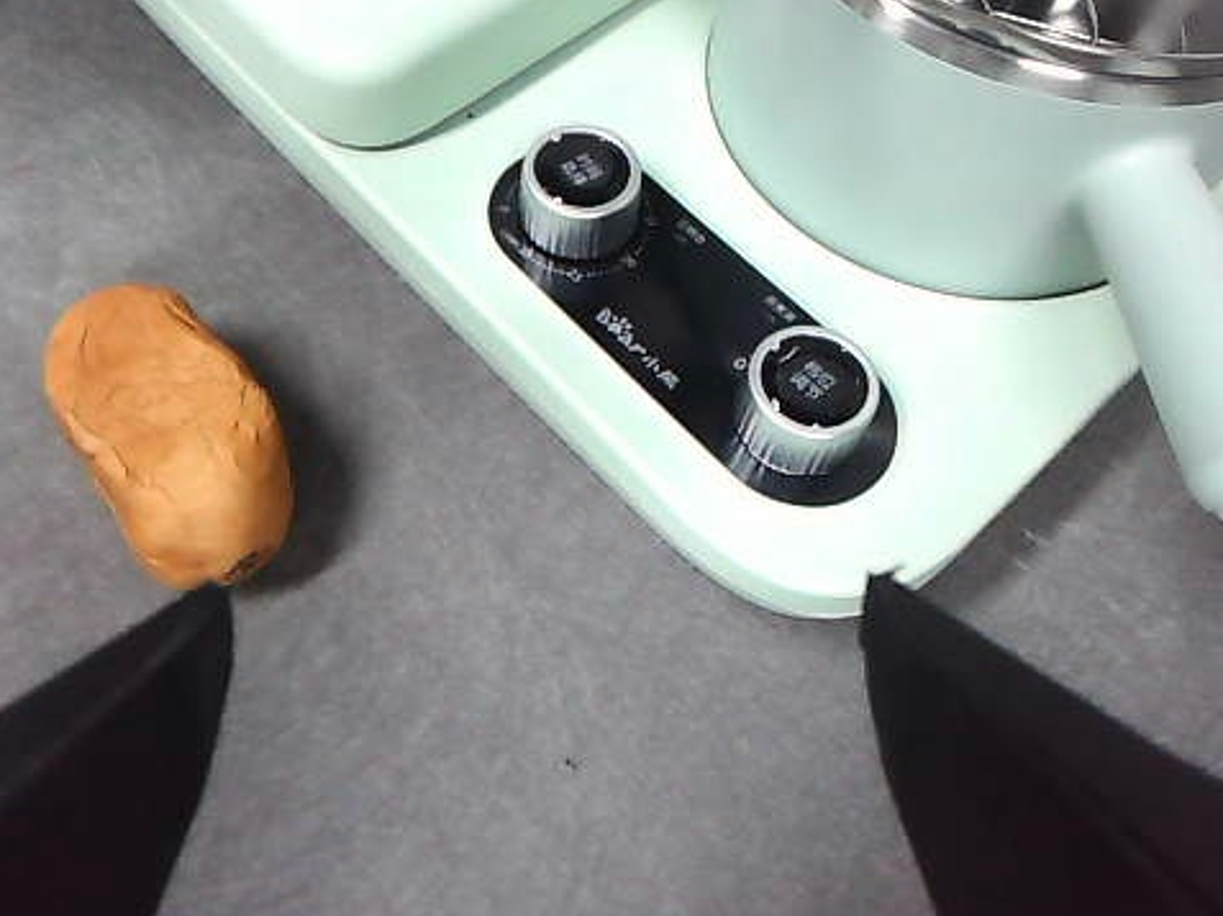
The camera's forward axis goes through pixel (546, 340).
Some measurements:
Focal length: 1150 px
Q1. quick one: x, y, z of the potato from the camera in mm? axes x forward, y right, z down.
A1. (305, -99, 21)

